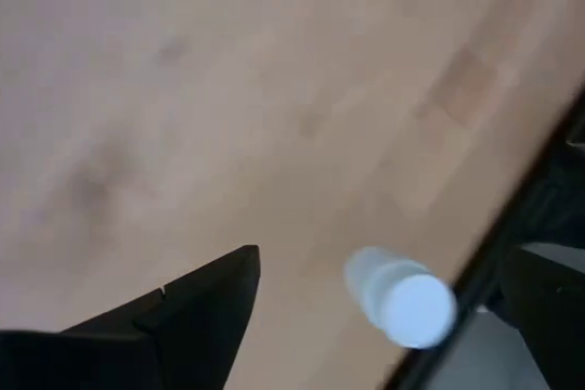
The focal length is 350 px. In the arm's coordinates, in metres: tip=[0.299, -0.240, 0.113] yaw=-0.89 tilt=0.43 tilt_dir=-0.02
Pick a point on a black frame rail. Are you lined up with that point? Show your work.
Black frame rail: at (528, 206)
Going straight down, the gripper lands at: (300, 226)
Gap right in the image: about 0.165 m
Gap up in the image: about 0.011 m
Image right, in the arm's axes = (cos(yaw), sin(yaw)) = (cos(-0.89), sin(-0.89)) = (0.629, -0.777)
Image up, in the arm's axes = (-sin(yaw), cos(yaw)) = (0.777, 0.629)
Move = gap right * image right + gap up * image up = 0.165 * (0.629, -0.777) + 0.011 * (0.777, 0.629) = (0.112, -0.121) m
Goal = tip + move = (0.299, -0.240) + (0.112, -0.121) = (0.411, -0.361) m
Length of the move = sqrt(0.112^2 + (-0.121)^2) = 0.165 m
Lined up (within 0.02 m)? 0.165 >= 0.02, so no
